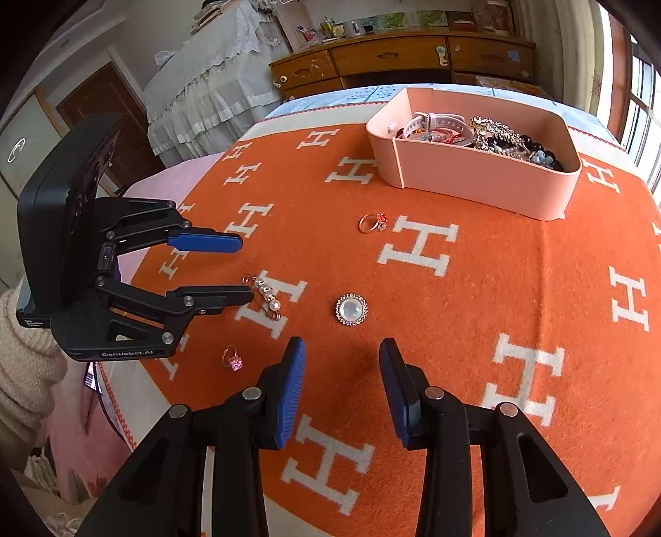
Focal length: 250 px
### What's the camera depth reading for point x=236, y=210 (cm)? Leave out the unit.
26

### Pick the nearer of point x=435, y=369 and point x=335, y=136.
point x=435, y=369

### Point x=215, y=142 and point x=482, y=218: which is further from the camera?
point x=215, y=142

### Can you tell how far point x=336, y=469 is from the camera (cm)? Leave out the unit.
11

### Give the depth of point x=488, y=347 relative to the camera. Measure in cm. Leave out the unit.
12

